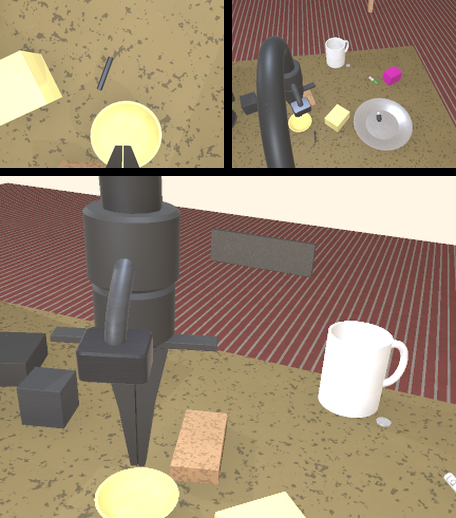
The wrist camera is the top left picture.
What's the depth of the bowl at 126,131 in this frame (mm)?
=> Roughly 196 millimeters
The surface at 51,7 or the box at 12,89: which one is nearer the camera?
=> The box at 12,89
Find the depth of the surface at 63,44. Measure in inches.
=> Roughly 7.7 inches
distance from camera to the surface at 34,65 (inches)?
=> Roughly 6.7 inches
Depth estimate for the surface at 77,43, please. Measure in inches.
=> Roughly 7.7 inches
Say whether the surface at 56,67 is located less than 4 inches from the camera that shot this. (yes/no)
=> No
